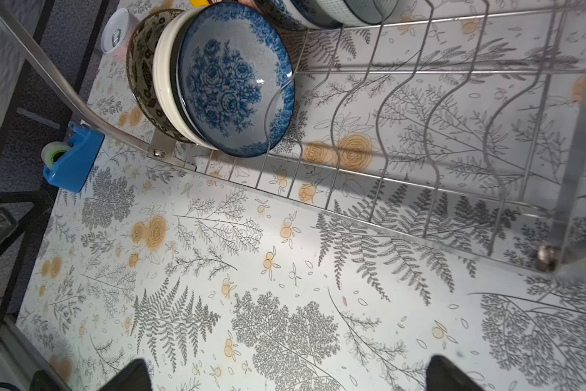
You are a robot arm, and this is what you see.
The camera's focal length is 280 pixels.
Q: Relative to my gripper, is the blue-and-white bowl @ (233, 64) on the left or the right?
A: left
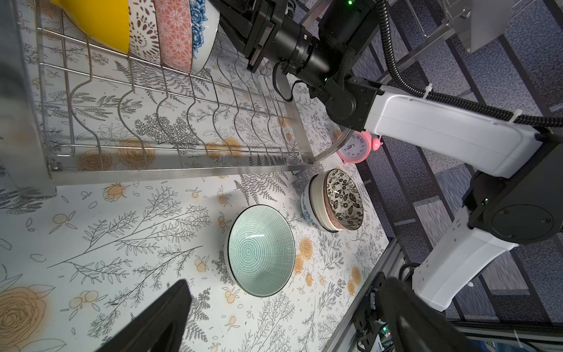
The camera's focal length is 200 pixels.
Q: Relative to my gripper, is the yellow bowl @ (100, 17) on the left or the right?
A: left
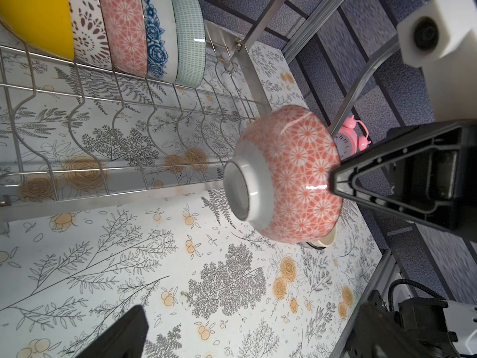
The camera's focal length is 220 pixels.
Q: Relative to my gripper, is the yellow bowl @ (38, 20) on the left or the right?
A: left
